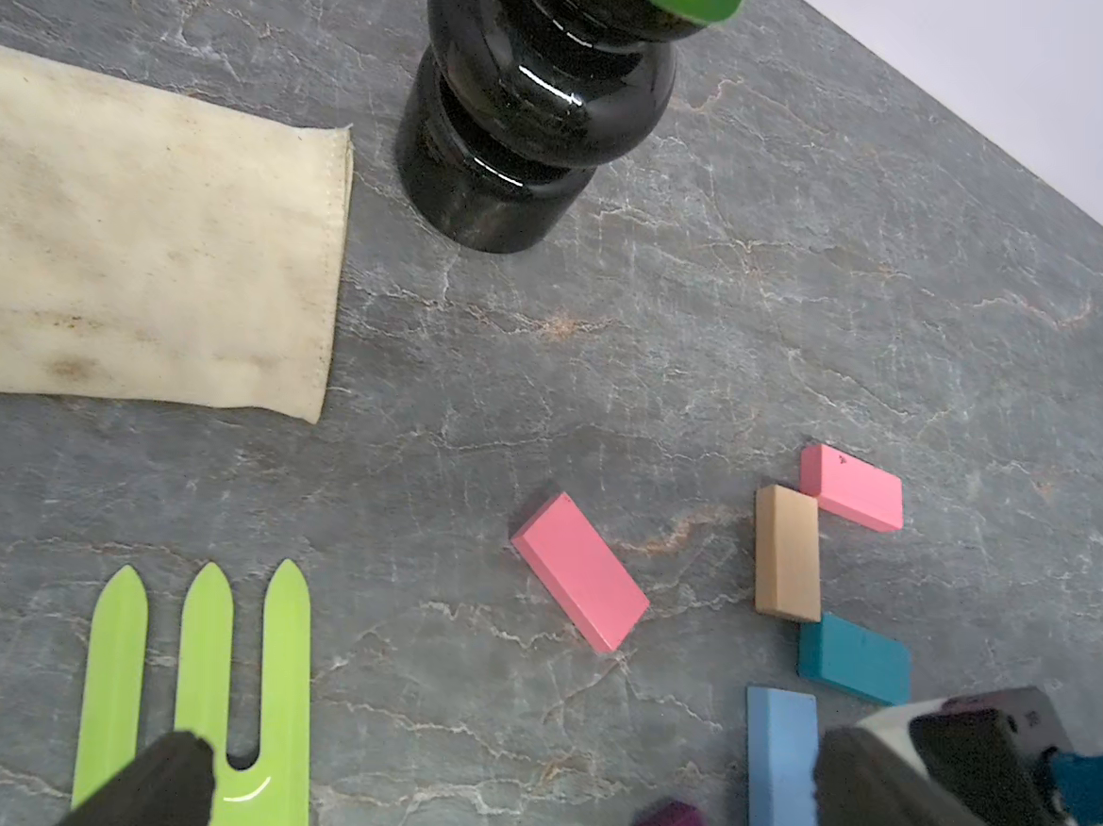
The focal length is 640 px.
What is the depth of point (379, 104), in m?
0.32
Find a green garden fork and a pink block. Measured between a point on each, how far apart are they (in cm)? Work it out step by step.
Green garden fork: pixel (262, 796), depth ≈ 21.2 cm
Pink block: pixel (583, 575), depth ≈ 26.9 cm
Offset across the image ≈ 12.7 cm
Depth offset = 26.9 − 21.2 = 5.7 cm
Straight-line distance = √(offset across the image² + depth offset²) = √(12.7² + 5.7²) = 13.9 cm
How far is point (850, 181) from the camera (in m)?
0.46
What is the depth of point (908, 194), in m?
0.48
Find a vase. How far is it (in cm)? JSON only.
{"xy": [545, 73], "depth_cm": 22.9}
